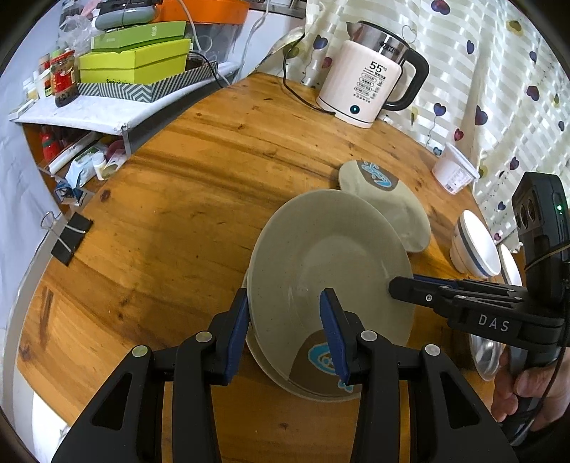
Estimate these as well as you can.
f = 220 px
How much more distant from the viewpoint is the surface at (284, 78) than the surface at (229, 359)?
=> 34.7 cm
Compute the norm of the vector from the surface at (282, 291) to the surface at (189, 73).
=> 44.3 cm
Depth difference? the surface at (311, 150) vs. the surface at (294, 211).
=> 15.1 cm
